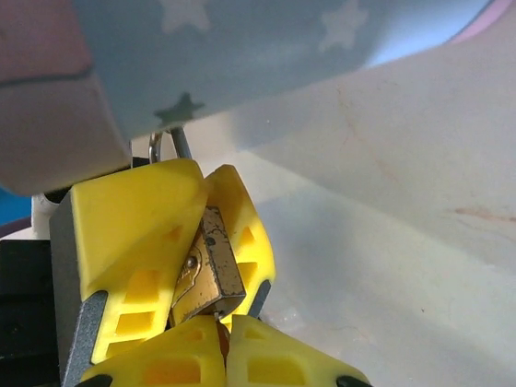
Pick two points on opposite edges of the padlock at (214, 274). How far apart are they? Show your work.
True span ~ 1.6 cm
Opposite edges: (185, 263), (244, 286)
Apparent span = sqrt((244 - 185)**2 + (286 - 263)**2) = 63 px
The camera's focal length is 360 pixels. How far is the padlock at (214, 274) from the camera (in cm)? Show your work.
Depth = focal length * true span / apparent span = 360 * 1.6 / 63 = 9.1 cm
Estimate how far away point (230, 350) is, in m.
0.072
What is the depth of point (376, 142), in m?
0.092
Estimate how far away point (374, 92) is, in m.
0.086
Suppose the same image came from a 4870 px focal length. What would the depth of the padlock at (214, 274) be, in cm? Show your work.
Depth = focal length * true span / apparent span = 4870 * 1.6 / 63 = 123.7 cm
